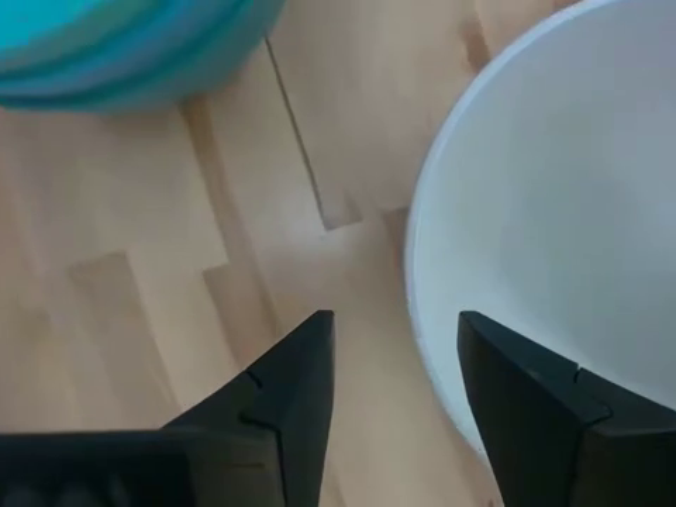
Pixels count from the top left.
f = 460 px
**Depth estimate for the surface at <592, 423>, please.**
2.3 inches

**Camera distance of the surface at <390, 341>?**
7.7 inches

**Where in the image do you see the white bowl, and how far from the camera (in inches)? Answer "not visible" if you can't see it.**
<627, 211>, 6.9 inches

